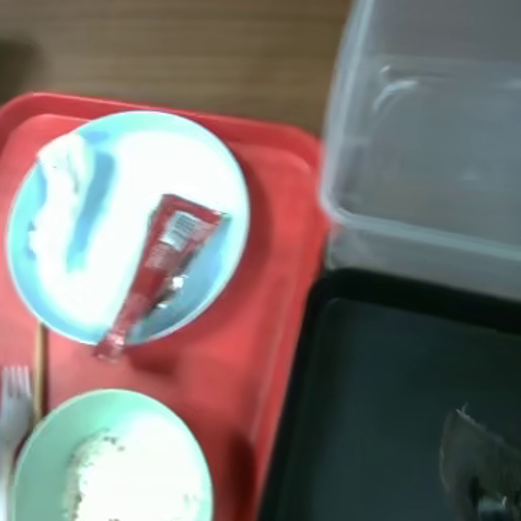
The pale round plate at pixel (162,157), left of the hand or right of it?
Left.
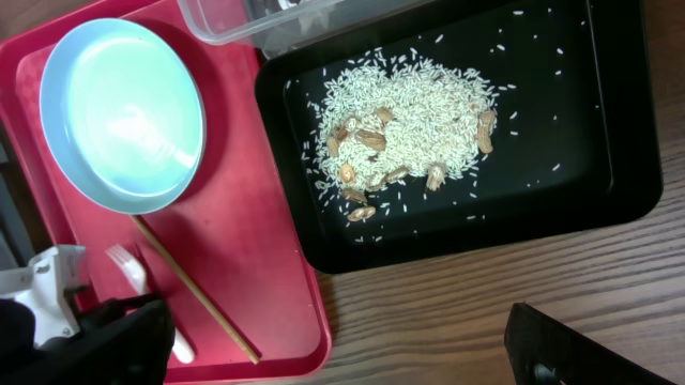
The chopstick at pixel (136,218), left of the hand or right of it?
Left.
